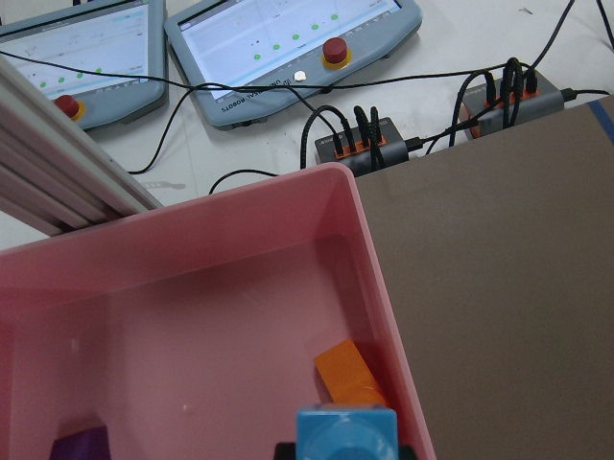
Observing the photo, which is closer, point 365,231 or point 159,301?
point 365,231

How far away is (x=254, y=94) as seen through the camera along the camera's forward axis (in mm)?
551

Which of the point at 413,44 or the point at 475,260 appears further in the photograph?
the point at 413,44

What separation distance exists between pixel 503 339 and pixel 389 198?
0.465ft

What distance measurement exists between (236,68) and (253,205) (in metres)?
0.338

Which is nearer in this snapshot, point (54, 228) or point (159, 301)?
point (54, 228)

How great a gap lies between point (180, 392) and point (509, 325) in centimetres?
25.5

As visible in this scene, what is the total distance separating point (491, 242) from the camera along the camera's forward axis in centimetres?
35.3

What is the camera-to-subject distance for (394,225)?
0.371 meters

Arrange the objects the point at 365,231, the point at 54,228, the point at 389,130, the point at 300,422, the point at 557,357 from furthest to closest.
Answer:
the point at 389,130
the point at 557,357
the point at 54,228
the point at 365,231
the point at 300,422

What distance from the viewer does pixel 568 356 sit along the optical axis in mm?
313

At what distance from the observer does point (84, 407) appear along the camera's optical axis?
1.159 ft

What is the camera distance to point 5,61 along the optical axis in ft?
0.660

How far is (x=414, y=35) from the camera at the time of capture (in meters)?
0.588

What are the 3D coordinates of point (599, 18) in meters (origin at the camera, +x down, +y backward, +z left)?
(-0.262, -0.550, -0.363)

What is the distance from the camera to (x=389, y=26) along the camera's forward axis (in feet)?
1.821

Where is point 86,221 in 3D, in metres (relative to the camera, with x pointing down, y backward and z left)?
(-0.005, -0.297, 0.148)

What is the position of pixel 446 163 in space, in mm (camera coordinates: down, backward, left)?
(-57, -386, -120)

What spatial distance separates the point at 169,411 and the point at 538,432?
26.6 centimetres

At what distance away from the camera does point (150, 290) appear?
0.382 metres

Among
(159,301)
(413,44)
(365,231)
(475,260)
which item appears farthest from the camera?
(413,44)

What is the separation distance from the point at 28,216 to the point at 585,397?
1.260 feet

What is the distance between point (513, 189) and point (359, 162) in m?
0.172
